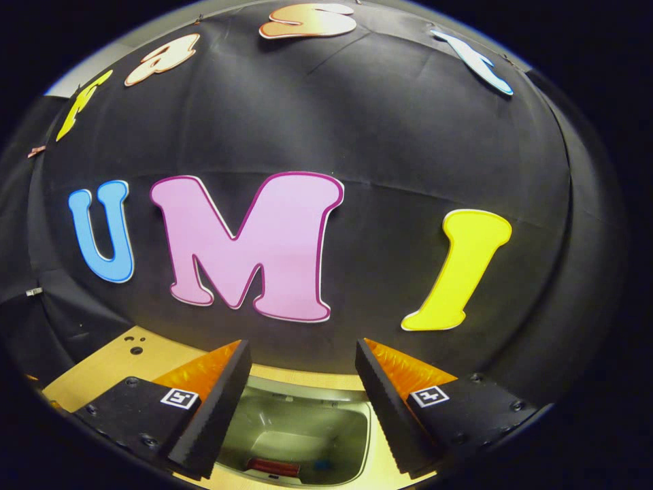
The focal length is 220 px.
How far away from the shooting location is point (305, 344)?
0.434 meters

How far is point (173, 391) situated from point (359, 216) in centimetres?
30.3

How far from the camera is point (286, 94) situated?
9.72 inches

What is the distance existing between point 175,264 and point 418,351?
0.580 meters

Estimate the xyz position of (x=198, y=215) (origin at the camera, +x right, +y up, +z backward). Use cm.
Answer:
(-20.7, 5.8, -31.3)

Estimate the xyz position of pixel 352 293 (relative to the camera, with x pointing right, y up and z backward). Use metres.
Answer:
(0.045, -0.093, -0.363)

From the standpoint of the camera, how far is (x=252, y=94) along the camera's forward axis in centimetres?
24.5

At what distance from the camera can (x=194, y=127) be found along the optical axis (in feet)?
0.852

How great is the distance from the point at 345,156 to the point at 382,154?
52 millimetres

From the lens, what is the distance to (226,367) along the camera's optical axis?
9.3cm

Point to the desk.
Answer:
[103, 371]

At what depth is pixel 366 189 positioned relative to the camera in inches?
11.65

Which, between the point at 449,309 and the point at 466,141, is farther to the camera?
the point at 449,309

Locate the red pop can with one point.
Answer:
(275,467)

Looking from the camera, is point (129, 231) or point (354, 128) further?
point (129, 231)

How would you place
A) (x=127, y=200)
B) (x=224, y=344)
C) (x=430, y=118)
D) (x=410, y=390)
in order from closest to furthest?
(x=410, y=390), (x=430, y=118), (x=127, y=200), (x=224, y=344)

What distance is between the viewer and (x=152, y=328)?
52.0 cm

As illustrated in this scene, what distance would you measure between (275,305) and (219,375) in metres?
0.302

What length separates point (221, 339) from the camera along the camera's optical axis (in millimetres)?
463
